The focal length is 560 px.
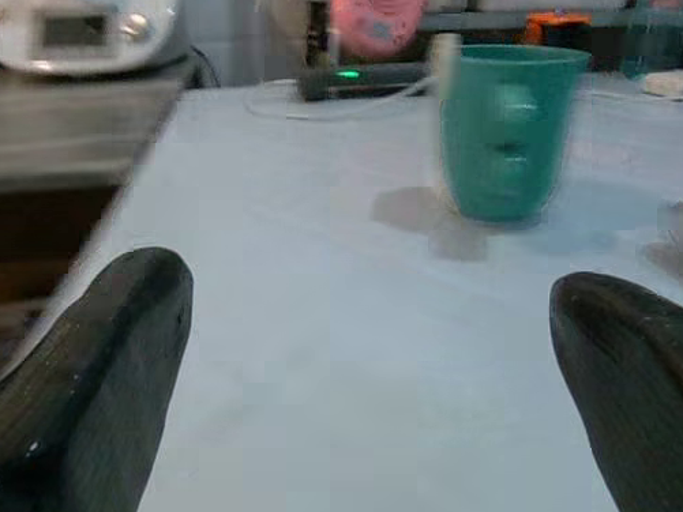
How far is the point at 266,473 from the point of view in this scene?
17.7cm

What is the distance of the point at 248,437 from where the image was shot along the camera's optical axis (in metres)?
0.191

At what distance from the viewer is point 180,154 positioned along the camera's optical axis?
48.8 centimetres

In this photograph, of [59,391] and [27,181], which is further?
[27,181]

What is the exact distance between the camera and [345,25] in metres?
0.690

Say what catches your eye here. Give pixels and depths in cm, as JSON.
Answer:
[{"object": "teal mug", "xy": [503, 128], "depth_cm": 28.3}]

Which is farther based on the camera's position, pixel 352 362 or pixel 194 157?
pixel 194 157

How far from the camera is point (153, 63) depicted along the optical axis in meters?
0.830

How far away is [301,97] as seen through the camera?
0.699m

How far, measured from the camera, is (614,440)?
83mm

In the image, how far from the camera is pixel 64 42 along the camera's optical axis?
2.560 ft

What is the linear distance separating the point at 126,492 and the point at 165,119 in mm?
587

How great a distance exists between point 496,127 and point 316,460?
0.624 feet

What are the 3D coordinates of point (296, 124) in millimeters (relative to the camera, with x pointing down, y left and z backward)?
(-135, 46, -571)

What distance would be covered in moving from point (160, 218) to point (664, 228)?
0.313 m

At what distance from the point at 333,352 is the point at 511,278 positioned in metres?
0.108

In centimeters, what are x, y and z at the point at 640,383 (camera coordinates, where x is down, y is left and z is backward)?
(1.7, -4.0, -7.5)

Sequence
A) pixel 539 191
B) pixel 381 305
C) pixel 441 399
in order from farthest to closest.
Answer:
pixel 539 191, pixel 381 305, pixel 441 399
